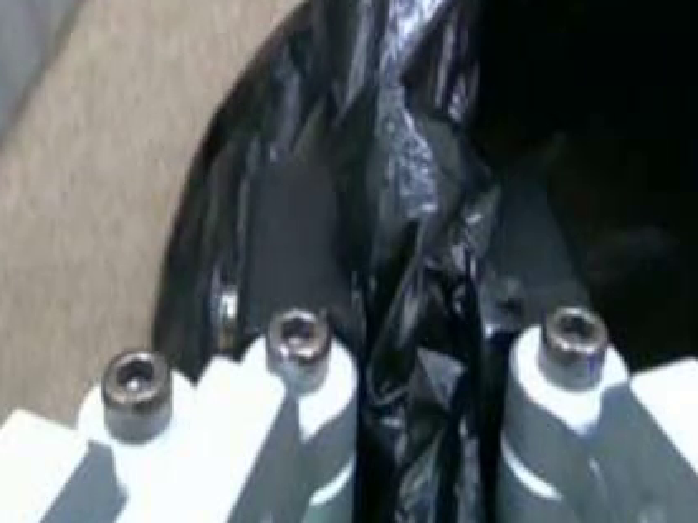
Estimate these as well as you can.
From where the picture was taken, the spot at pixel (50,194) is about 46.3 cm away.
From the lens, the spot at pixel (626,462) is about 8.7 cm away.
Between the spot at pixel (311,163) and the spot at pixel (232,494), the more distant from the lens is the spot at pixel (311,163).
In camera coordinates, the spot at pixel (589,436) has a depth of 9.1 cm.
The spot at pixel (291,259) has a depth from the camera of 10.5 cm.
